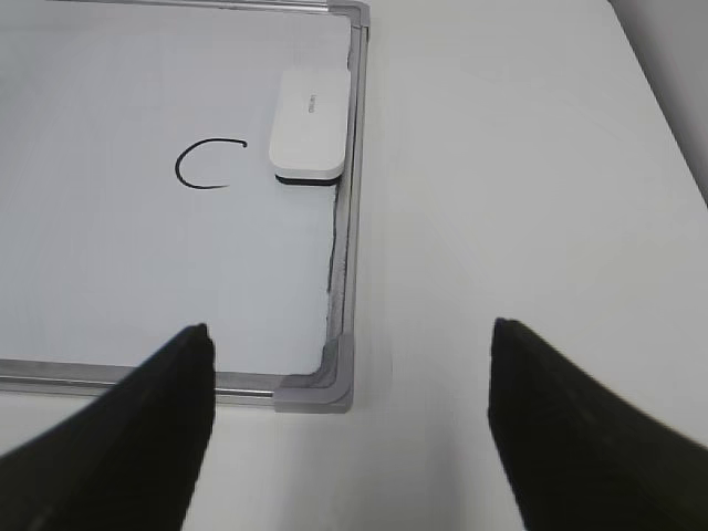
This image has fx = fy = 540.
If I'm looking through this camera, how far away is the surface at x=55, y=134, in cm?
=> Around 46.9 cm.
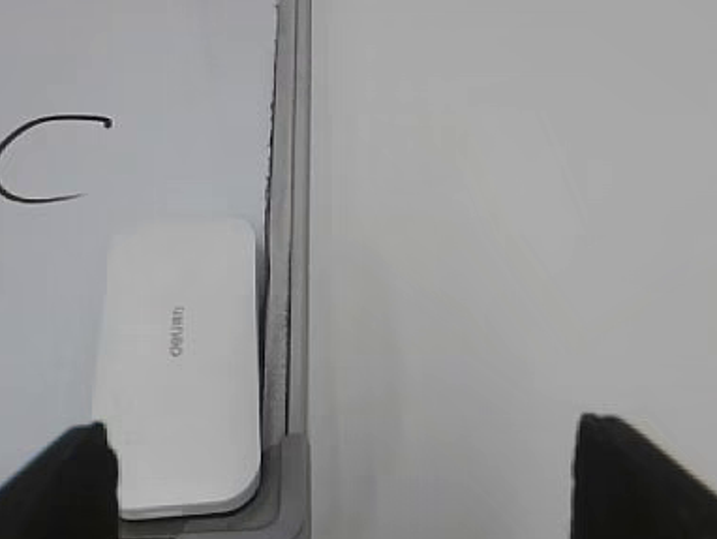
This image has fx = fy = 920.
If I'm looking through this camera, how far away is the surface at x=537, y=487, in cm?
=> Around 35.4 cm.
